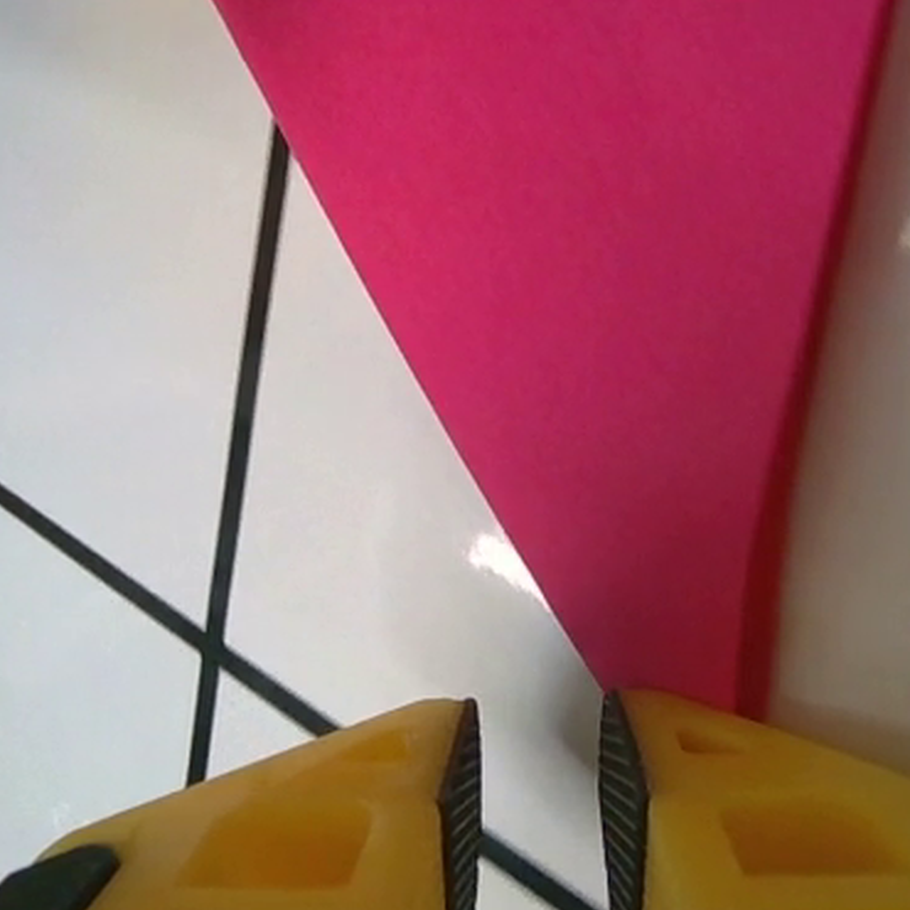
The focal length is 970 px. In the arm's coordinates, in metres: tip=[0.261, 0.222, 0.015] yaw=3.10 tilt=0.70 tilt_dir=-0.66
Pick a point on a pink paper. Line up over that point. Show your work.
Pink paper: pixel (559, 30)
Going straight down, the gripper lands at: (580, 721)
Gap right in the picture: about 0.001 m
Gap up in the picture: about 0.068 m
Picture right, in the arm's axes = (cos(yaw), sin(yaw)) = (cos(3.10), sin(3.10)) = (-0.999, 0.042)
Picture up, in the arm's axes = (-sin(yaw), cos(yaw)) = (-0.042, -0.999)
Move = gap right * picture right + gap up * picture up = 0.001 * (-0.999, 0.042) + 0.068 * (-0.042, -0.999) = (-0.004, -0.068) m
New position = tip + move = (0.261, 0.222) + (-0.004, -0.068) = (0.257, 0.154) m
Distance to move = sqrt((-0.004)^2 + (-0.068)^2) = 0.068 m
Lined up before moving (within 0.02 m)? 0.068 >= 0.02, so no
